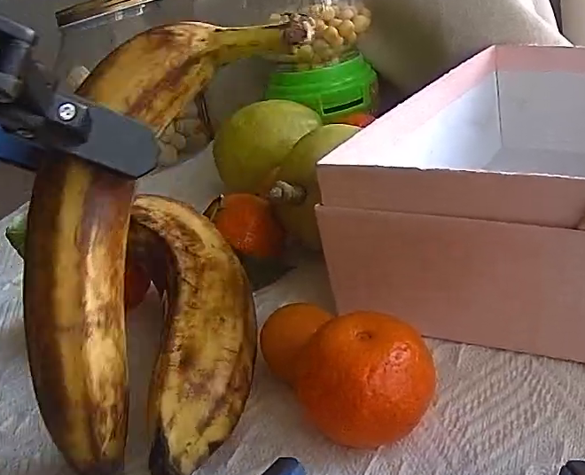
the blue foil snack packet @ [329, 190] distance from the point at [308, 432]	can't see any blue foil snack packet
pixel of the banana	[81, 285]
